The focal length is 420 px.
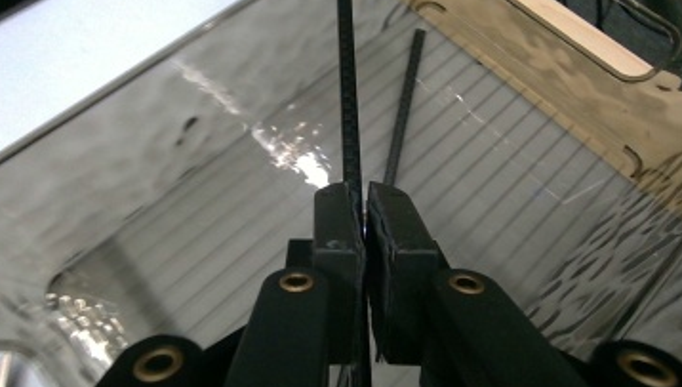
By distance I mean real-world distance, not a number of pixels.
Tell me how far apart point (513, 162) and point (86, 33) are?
248 mm

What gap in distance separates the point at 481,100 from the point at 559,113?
40 millimetres

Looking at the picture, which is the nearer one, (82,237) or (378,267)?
(378,267)

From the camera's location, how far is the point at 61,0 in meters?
0.24

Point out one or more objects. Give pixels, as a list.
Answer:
- thin black chopstick (347, 79)

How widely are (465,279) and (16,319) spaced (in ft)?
0.51

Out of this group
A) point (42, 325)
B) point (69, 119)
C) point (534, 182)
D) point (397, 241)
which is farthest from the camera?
point (534, 182)

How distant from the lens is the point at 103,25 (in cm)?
23.3

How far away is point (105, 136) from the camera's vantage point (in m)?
0.14

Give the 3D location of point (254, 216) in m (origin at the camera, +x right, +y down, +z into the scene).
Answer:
(-0.041, 0.011, 0.192)

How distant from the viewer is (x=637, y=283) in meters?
0.13

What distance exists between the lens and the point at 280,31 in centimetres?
17.0

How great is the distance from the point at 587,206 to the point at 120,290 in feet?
0.71

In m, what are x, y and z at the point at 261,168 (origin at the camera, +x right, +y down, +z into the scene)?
(-0.039, -0.012, 0.201)

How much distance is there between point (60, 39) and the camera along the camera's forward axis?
0.23 metres

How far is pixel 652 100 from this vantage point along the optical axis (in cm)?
19.1

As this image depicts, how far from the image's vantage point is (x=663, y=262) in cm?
12.3

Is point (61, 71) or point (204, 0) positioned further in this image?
point (204, 0)
